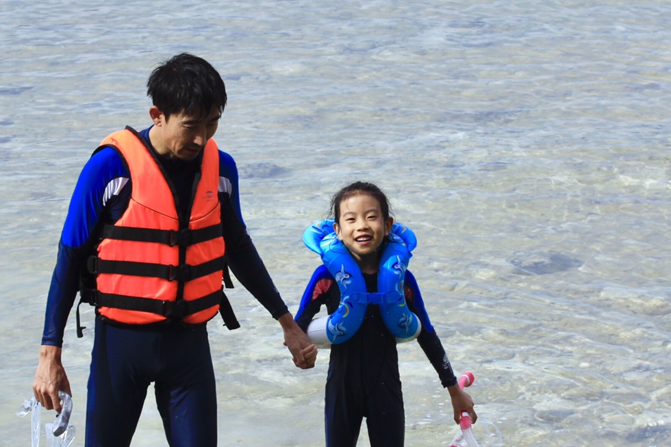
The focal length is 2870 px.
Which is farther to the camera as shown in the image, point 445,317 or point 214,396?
point 445,317

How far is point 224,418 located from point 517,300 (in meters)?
2.63

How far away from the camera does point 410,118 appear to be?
66.9ft

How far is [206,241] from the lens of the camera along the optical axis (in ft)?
28.7

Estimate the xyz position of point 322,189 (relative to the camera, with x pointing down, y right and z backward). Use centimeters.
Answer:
(-21, -8, -1772)

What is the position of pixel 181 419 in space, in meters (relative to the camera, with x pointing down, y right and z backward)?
(0.61, -0.48, -8.88)

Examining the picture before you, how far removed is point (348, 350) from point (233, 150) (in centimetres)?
982

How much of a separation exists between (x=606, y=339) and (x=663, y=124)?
6246 millimetres

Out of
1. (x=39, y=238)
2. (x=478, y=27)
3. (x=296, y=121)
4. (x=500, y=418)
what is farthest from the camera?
(x=478, y=27)

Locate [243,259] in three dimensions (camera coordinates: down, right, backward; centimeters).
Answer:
(12, -30, -920)

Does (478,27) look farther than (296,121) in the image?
Yes

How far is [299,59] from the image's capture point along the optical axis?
2322 cm

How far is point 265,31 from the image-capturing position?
24.8 m

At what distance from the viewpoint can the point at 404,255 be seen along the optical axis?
372 inches

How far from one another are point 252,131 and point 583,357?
280 inches

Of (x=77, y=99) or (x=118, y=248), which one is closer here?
(x=118, y=248)

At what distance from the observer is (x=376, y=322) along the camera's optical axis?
9.55 m

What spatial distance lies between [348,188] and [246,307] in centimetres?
559

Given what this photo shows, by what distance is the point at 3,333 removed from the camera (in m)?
14.3

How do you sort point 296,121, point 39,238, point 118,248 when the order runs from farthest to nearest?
point 296,121, point 39,238, point 118,248

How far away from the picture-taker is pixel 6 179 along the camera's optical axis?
1848 centimetres

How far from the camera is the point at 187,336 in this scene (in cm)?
881

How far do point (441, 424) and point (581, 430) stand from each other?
0.64 metres
